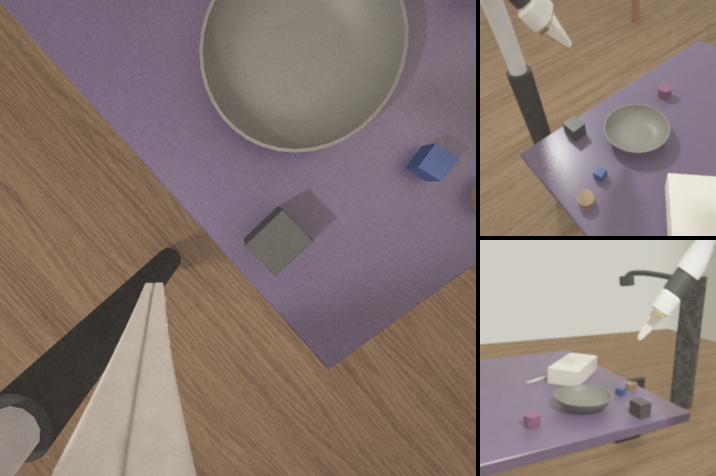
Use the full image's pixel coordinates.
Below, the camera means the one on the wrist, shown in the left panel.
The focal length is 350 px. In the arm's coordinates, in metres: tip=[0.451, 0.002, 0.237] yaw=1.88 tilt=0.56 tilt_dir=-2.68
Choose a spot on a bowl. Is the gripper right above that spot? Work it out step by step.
Bowl: at (301, 67)
Spot straight below the gripper: (208, 221)
Error right in the picture: about 0.094 m
Error up in the picture: about 0.144 m
Picture right, in the arm's axes = (cos(yaw), sin(yaw)) = (cos(1.88), sin(1.88)) = (-0.304, 0.953)
Picture up, in the arm's axes = (-sin(yaw), cos(yaw)) = (-0.953, -0.304)
Move = error right * picture right + error up * picture up = 0.094 * (-0.304, 0.953) + 0.144 * (-0.953, -0.304) = (-0.166, 0.046) m
Target = tip + move = (0.451, 0.002) + (-0.166, 0.046) = (0.285, 0.048) m
Distance to move = sqrt((-0.166)^2 + 0.046^2) = 0.172 m
Lined up (within 0.02 m)? 0.172 >= 0.02, so no
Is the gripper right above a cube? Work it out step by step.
Cube: at (432, 163)
Spot straight below the gripper: (208, 221)
Error right in the picture: about 0.205 m
Error up in the picture: about 0.049 m
Picture right, in the arm's axes = (cos(yaw), sin(yaw)) = (cos(1.88), sin(1.88)) = (-0.304, 0.953)
Picture up, in the arm's axes = (-sin(yaw), cos(yaw)) = (-0.953, -0.304)
Move = error right * picture right + error up * picture up = 0.205 * (-0.304, 0.953) + 0.049 * (-0.953, -0.304) = (-0.109, 0.180) m
Target = tip + move = (0.451, 0.002) + (-0.109, 0.180) = (0.342, 0.182) m
Distance to move = sqrt((-0.109)^2 + 0.180^2) = 0.210 m
Lined up (within 0.02 m)? 0.210 >= 0.02, so no
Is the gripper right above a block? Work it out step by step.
Block: at (277, 240)
Spot straight below the gripper: (208, 221)
Error right in the picture: about 0.067 m
Error up in the picture: about -0.015 m
Picture right, in the arm's axes = (cos(yaw), sin(yaw)) = (cos(1.88), sin(1.88)) = (-0.304, 0.953)
Picture up, in the arm's axes = (-sin(yaw), cos(yaw)) = (-0.953, -0.304)
Move = error right * picture right + error up * picture up = 0.067 * (-0.304, 0.953) + (-0.015) * (-0.953, -0.304) = (-0.006, 0.068) m
Target = tip + move = (0.451, 0.002) + (-0.006, 0.068) = (0.445, 0.070) m
Distance to move = sqrt((-0.006)^2 + 0.068^2) = 0.068 m
Lined up (within 0.02 m)? 0.068 >= 0.02, so no
